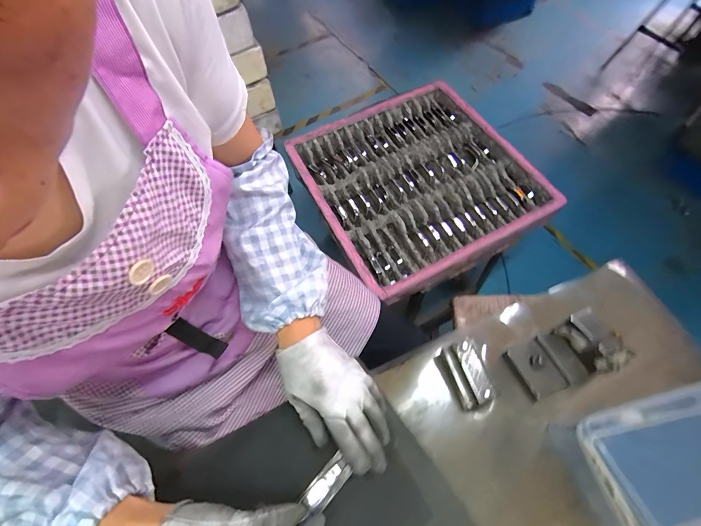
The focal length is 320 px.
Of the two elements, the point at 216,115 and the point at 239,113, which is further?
the point at 239,113

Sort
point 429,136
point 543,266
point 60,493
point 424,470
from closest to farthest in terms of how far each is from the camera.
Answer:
point 60,493
point 424,470
point 429,136
point 543,266

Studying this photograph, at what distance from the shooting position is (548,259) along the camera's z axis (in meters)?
1.484

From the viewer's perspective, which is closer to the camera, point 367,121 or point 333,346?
point 333,346

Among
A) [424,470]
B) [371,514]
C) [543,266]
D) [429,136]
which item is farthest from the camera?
[543,266]

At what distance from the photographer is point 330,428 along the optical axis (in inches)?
13.14

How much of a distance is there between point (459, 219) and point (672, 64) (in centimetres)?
226.6

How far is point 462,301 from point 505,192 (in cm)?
31.8

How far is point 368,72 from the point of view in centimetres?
198.4

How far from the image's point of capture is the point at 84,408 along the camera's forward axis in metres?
0.437

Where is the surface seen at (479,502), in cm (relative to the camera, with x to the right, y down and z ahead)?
(13.6, 25.3, 33.5)

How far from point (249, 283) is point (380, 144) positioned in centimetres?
70.4

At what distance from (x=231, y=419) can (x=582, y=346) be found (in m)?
0.496

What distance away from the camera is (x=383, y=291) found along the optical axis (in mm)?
718

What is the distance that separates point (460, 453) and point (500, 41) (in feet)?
8.411

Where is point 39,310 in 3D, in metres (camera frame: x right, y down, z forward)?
(-0.195, 0.030, 0.199)

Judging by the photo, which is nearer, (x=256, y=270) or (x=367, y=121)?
(x=256, y=270)

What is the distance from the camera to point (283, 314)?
1.178ft

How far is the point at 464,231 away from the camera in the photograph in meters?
0.818

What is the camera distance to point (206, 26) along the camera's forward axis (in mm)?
244

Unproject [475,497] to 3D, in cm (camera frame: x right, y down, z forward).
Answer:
(13.3, 24.9, 33.8)

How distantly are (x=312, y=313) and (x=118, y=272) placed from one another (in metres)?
0.204

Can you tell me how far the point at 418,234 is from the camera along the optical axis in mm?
806
